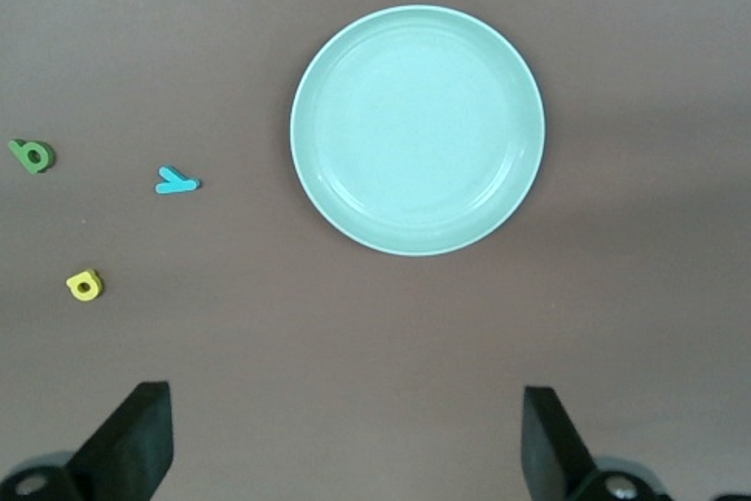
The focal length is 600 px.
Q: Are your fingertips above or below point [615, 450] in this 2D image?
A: above
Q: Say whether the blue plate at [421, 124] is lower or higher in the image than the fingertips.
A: higher
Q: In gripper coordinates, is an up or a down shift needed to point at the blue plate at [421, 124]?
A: up
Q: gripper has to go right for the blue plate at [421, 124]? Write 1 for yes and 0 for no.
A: 1
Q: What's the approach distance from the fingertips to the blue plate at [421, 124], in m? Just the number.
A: 0.332
